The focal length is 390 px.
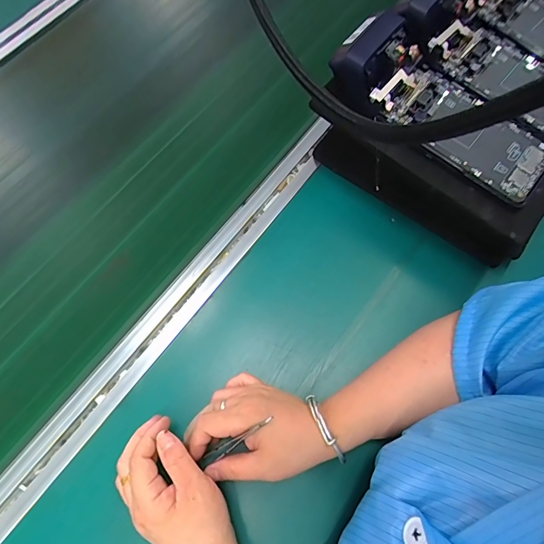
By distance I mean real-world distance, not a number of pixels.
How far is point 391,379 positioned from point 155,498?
21.4 centimetres

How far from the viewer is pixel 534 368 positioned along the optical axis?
0.254 metres

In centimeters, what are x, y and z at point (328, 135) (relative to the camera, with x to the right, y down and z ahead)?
(6.2, -14.9, 43.3)

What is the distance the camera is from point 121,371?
1.353ft

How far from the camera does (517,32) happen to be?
42.4 cm

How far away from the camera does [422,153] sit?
388mm

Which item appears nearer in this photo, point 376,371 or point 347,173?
point 376,371

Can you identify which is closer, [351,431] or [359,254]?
[351,431]

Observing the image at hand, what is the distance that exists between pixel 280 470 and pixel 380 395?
10.5cm

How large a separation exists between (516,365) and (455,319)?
0.265ft

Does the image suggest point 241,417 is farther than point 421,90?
No

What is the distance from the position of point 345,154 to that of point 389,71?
91 mm

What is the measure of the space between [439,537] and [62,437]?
0.349m

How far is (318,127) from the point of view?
0.437m

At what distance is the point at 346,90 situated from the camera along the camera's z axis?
1.276ft

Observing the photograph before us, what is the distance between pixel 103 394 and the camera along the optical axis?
15.84 inches

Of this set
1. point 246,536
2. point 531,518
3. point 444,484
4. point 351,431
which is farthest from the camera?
point 246,536

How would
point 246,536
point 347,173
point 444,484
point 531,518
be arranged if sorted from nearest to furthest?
point 531,518 < point 444,484 < point 246,536 < point 347,173

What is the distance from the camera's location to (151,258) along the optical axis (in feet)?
1.793

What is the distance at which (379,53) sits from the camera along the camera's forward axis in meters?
0.374

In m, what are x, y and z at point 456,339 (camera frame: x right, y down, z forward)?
(0.158, 0.058, 0.331)

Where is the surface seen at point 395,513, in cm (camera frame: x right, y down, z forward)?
(8.3, 16.2, 25.6)

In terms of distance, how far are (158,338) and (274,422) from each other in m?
0.176
